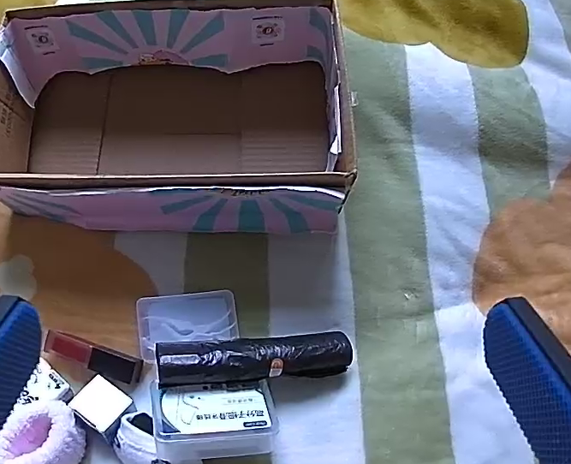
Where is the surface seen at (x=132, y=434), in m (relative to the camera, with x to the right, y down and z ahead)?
(-0.098, 0.136, 0.319)

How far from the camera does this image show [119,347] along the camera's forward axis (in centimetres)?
36.8

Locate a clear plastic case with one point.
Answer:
(187, 315)

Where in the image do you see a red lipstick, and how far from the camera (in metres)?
(92, 352), 0.352 metres

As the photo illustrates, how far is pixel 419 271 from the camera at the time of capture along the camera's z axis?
401 mm

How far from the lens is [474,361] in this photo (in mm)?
381

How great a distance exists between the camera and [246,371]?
33.3 centimetres

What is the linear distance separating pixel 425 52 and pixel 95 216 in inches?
13.02

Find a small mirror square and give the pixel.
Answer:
(100,403)

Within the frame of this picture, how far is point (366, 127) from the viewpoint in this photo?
436mm

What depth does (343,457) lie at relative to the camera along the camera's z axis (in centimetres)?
33.8

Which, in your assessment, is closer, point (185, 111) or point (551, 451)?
point (551, 451)

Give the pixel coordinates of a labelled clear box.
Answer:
(214, 417)

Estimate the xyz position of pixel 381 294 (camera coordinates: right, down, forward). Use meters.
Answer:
(0.072, 0.048, 0.393)

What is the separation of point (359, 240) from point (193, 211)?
0.428 ft

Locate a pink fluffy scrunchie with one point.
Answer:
[40,443]

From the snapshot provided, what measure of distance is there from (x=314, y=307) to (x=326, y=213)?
0.230ft

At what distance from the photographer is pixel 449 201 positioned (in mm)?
418

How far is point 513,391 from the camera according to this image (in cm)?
10.3

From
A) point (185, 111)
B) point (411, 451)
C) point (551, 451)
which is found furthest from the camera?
point (185, 111)

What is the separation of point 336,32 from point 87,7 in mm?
203

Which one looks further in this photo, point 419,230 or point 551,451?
point 419,230
